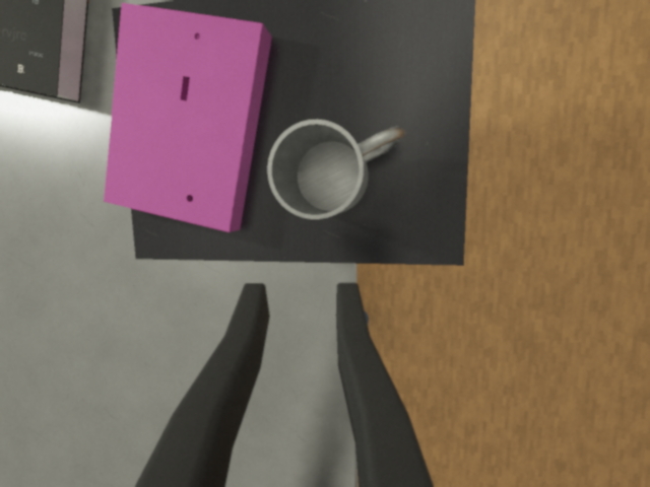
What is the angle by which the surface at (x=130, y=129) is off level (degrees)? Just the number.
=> 0
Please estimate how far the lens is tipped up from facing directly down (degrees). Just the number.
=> 13
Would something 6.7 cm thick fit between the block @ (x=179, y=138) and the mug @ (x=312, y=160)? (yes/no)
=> No.
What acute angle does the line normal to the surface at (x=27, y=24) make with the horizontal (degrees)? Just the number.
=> 90
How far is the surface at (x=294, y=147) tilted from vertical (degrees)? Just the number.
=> 0
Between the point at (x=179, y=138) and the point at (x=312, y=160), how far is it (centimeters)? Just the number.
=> 12.5
